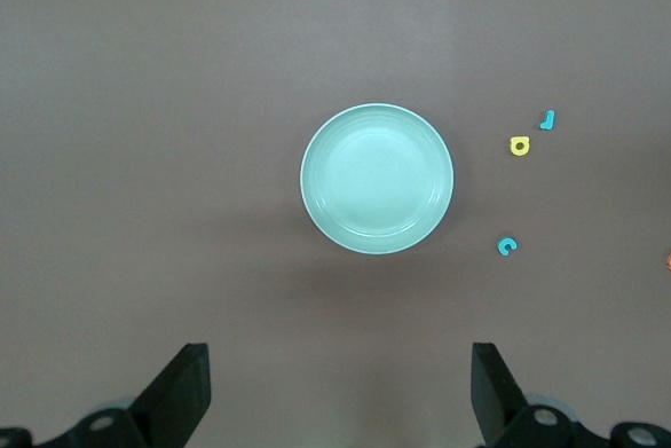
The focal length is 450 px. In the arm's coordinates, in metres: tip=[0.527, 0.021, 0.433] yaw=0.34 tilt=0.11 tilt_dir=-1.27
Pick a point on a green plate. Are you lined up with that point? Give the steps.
Green plate: at (378, 167)
Spot straight below the gripper: (363, 166)
Error right in the picture: about 0.021 m
Error up in the picture: about -0.002 m
Picture right, in the arm's axes = (cos(yaw), sin(yaw)) = (cos(0.34), sin(0.34)) = (0.943, 0.333)
Picture up, in the arm's axes = (-sin(yaw), cos(yaw)) = (-0.333, 0.943)
Move = error right * picture right + error up * picture up = 0.021 * (0.943, 0.333) + (-0.002) * (-0.333, 0.943) = (0.020, 0.005) m
Goal = tip + move = (0.527, 0.021) + (0.020, 0.005) = (0.547, 0.026) m
Distance to move = sqrt(0.020^2 + 0.005^2) = 0.021 m
Lined up (within 0.02 m)? 0.021 >= 0.02, so no
